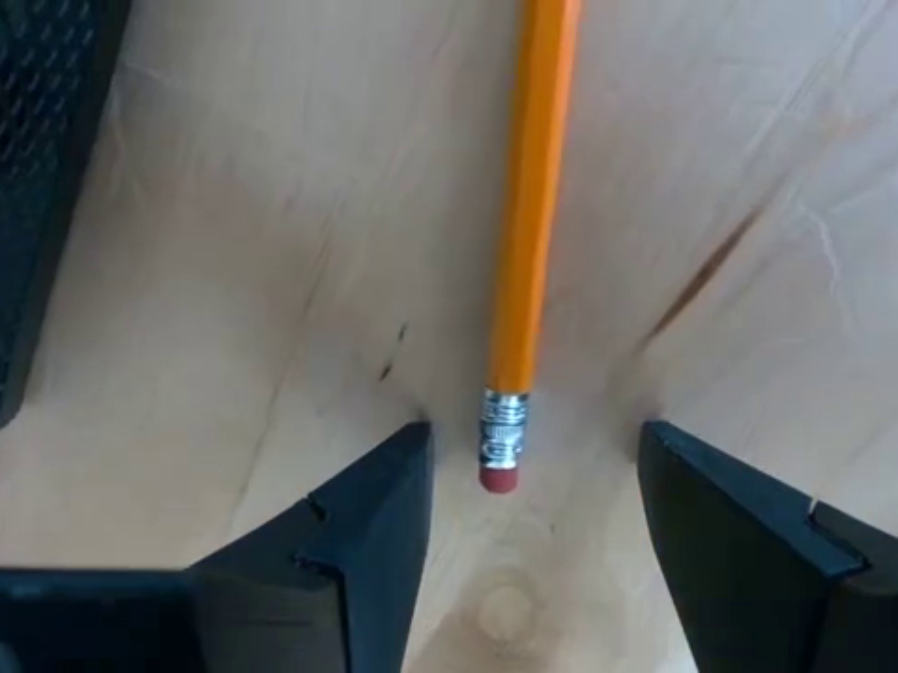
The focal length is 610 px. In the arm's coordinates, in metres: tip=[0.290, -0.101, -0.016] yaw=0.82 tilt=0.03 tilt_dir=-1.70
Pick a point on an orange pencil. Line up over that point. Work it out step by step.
Orange pencil: at (506, 421)
Spot straight below the gripper: (519, 447)
Offset right in the image ≈ -0.003 m
Offset up in the image ≈ 0.009 m
Image right, in the arm's axes = (cos(yaw), sin(yaw)) = (cos(0.82), sin(0.82)) = (0.682, 0.731)
Image up, in the arm's axes = (-sin(yaw), cos(yaw)) = (-0.731, 0.682)
Move = offset right · image right + offset up · image up = -0.003 · (0.682, 0.731) + 0.009 · (-0.731, 0.682) = (-0.009, 0.004) m
Goal = tip + move = (0.290, -0.101) + (-0.009, 0.004) = (0.281, -0.097) m
Length of the move = √((-0.009)² + 0.004²) = 0.010 m
Lined up already (within 0.02 m)? 0.010 < 0.02, so yes
